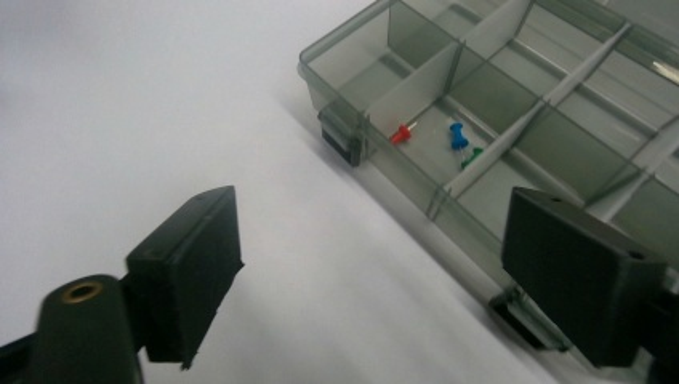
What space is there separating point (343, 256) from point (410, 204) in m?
0.044

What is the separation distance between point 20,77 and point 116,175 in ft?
0.380

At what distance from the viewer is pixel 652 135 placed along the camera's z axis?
18.4 cm

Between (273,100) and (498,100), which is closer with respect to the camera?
(498,100)

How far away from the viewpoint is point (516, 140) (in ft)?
0.586

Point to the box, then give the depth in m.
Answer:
(341, 48), 0.188 m

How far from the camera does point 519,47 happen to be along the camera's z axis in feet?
0.699

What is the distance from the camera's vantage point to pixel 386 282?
16.7 cm

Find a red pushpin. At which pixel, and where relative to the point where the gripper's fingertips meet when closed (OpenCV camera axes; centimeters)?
(401, 132), offset (2.5, -3.9, 7.6)

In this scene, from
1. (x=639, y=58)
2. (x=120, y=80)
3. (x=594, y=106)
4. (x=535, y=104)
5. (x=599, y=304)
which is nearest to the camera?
(x=599, y=304)

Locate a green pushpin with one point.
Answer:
[471,157]

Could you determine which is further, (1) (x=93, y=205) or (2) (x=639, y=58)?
(1) (x=93, y=205)

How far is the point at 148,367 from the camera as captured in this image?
0.160 meters

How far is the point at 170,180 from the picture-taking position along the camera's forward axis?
0.646ft

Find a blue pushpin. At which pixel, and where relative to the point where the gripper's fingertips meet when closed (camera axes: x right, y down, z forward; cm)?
[455,135], offset (5.5, -3.7, 7.7)

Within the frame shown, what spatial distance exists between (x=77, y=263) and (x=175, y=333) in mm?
158

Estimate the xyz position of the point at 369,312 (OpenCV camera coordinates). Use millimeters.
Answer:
(14, 57, 162)

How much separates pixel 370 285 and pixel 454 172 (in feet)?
0.243

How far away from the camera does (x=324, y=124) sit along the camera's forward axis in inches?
6.86

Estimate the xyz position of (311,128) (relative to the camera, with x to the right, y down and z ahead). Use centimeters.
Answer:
(-1.6, -3.7, 20.3)

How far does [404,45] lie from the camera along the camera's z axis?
8.06 inches
